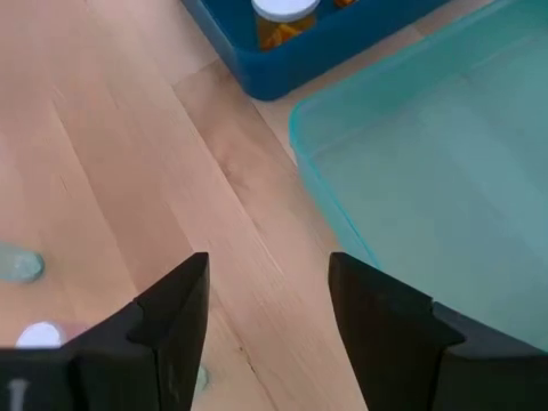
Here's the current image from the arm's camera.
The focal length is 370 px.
Q1. For the teal tray at pixel (444, 144) to come late in a sideways sweep across the picture, which side should the sweep start on, right or left?
A1. Left

Q2. Which half of the photo should I crop off to remove the white cap at pixel (43, 336), right or left?
A2. Left

